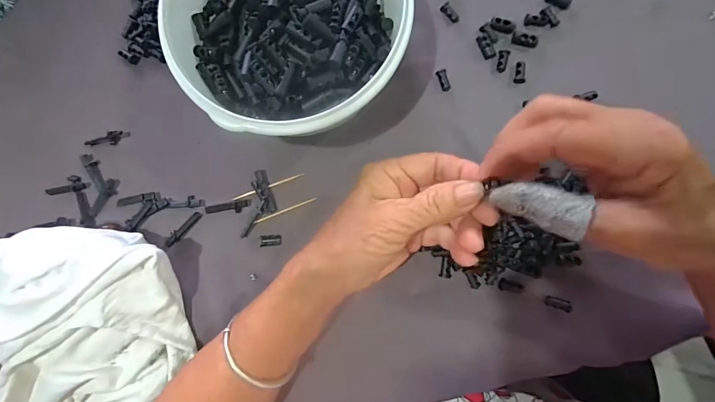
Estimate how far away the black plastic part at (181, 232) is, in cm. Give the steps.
Opposite edges: (164, 247), (201, 213)
Physical span ≈ 4.2 cm
Apparent span = √((201 - 164)² + (247 - 213)²) = 50 px
Focal length ≈ 360 px
Depth = focal length · physical span / apparent span = 360 · 4.2 / 50 = 30.2 cm
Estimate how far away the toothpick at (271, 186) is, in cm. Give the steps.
Opposite edges: (232, 199), (304, 174)
Physical span ≈ 6.2 cm
Apparent span = √((304 - 232)² + (199 - 174)²) = 76 px
Depth = focal length · physical span / apparent span = 360 · 6.2 / 76 = 29.4 cm
